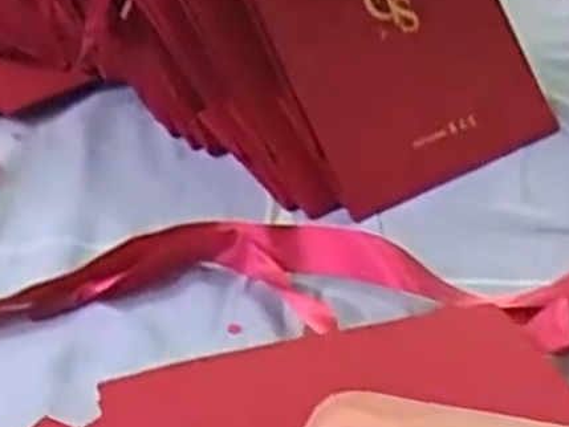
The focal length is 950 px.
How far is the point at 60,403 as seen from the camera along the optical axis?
325 millimetres

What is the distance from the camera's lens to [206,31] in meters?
0.434

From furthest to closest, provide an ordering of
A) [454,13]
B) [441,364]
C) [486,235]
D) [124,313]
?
[454,13] > [486,235] > [124,313] > [441,364]

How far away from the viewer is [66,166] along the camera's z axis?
47.6 centimetres

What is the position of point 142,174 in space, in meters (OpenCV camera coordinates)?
(-0.071, -0.019, 0.469)

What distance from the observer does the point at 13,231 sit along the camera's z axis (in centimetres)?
41.6

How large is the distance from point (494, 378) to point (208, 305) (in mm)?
111

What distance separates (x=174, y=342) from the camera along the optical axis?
13.58 inches

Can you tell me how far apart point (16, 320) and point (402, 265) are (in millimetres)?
148

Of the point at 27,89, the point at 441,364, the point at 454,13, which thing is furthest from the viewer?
the point at 27,89

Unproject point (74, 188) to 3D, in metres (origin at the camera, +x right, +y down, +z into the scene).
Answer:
(-0.102, -0.012, 0.455)

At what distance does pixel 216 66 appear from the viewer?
43.7 cm

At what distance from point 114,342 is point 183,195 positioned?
119mm

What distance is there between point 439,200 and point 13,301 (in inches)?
7.46

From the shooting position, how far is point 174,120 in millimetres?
498

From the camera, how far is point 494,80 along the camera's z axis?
1.558 feet

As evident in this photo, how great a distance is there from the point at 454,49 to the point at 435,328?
0.193 meters

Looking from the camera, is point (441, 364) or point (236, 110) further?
point (236, 110)

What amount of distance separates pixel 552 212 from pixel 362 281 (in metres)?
0.106

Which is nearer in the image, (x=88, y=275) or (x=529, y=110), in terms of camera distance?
(x=88, y=275)

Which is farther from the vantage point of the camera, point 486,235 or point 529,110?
point 529,110

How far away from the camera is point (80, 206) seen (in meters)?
0.440

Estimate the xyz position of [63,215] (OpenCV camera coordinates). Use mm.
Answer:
(-101, 1, 430)
